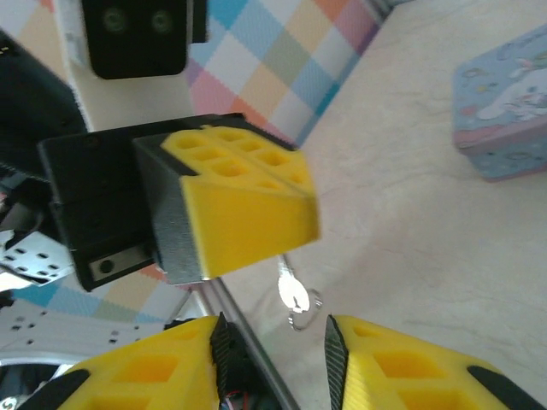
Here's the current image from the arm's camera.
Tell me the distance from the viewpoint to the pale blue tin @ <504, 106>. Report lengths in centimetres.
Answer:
The pale blue tin @ <504, 106> sits about 32.9cm away.
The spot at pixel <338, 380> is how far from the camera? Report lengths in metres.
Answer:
Approximately 0.078m.
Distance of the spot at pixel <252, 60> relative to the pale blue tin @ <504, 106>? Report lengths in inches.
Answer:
Best guess: 19.7in.
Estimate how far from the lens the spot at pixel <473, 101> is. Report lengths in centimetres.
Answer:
Maybe 35.9cm.
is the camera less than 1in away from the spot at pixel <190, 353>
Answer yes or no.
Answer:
No.
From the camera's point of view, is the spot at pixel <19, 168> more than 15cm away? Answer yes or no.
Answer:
Yes.
